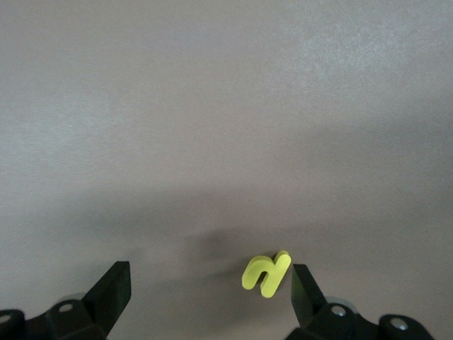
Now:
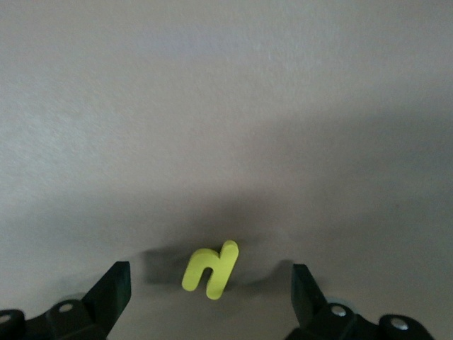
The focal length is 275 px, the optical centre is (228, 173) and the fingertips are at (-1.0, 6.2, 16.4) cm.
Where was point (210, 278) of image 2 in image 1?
[265, 279]
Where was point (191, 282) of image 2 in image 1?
[250, 282]
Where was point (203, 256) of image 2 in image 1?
[261, 262]
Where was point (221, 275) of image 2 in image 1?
[275, 278]
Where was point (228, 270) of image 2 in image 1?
[282, 274]
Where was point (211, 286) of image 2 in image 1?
[265, 286]
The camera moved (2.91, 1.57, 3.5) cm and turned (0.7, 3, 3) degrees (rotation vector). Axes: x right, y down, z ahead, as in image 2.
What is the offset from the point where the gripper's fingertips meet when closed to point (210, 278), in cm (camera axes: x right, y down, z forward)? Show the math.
Same point in image 1: (265, 279)
Lens distortion: small
With the camera's turn undone = (265, 279) rotated by (-0.7, -3, -3) degrees = (256, 280)
Shift in x = 256 - 210 = 46 px
Pixels from centre = 256 - 228 = 28 px
Depth = (focal length * move right - pixels from centre * move ahead) / shift = (275 * 2.91 - 28 * 3.5) / 46 = (800.25 - 98) / 46 = 702.25 / 46 = 15.3 cm
Right of the camera = (x - centre x) * depth / focal length = (210 - 228) * 15.3 / 275 = -1.0 cm
Down from the camera = (y - centre y) * depth / focal length = (278 - 173) * 15.3 / 275 = 5.8 cm
Offset = (right, down, depth) - fingertips = (-1.0, 5.8, 15.3) - (-1.0, 6.2, 16.4) = (0.0, -0.4, -1.1) cm
Would closing now pinch that exact spot? yes
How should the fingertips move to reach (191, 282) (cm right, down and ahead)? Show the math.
Same point in image 1: (250, 282)
Lens distortion: small
With the camera's turn undone = (250, 282) rotated by (-0.7, -3, -3) degrees = (241, 285)
Shift in x = 241 - 191 = 50 px
Pixels from centre = 241 - 228 = 13 px
Depth = (focal length * move right - pixels from centre * move ahead) / shift = (275 * 2.91 - 13 * 3.5) / 50 = (800.25 - 45.5) / 50 = 754.75 / 50 = 15.1 cm
Right of the camera = (x - centre x) * depth / focal length = (191 - 228) * 15.1 / 275 = -2.0 cm
Down from the camera = (y - centre y) * depth / focal length = (282 - 173) * 15.1 / 275 = 6.0 cm
Offset = (right, down, depth) - fingertips = (-2.0, 6.0, 15.1) - (-1.0, 6.2, 16.4) = (-1.0, -0.2, -1.3) cm
Would closing now pinch that exact spot? yes
